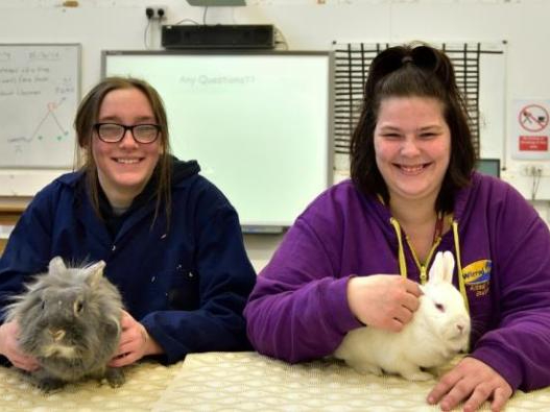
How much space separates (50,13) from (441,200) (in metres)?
4.45

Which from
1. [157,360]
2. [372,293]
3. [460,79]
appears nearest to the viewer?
[372,293]

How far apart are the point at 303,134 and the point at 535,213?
3491mm

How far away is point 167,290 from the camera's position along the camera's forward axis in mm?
1669

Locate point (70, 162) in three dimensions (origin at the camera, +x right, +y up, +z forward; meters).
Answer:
(-1.47, 0.32, 5.30)

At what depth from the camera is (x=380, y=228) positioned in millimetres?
1515

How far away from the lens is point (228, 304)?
1.59 m

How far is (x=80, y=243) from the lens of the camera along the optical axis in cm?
167

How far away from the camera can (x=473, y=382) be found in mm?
1192

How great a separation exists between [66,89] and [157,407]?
14.5 feet

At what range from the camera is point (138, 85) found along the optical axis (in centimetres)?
171

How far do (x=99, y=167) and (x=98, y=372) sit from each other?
534 millimetres

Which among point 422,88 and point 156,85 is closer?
point 422,88

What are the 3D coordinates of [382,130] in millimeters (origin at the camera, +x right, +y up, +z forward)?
(214, 149, 1411)

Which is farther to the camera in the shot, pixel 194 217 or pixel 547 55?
pixel 547 55

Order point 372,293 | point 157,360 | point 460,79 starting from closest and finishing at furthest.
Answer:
point 372,293
point 157,360
point 460,79

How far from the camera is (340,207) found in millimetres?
1529

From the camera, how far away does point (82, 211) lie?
1.69m

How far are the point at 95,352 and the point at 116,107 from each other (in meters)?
0.62

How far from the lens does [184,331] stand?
1480mm

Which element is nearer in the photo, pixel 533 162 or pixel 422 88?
pixel 422 88

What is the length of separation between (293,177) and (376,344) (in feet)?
12.2

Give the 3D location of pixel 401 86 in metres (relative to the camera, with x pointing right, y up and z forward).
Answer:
(0.25, 0.24, 1.40)
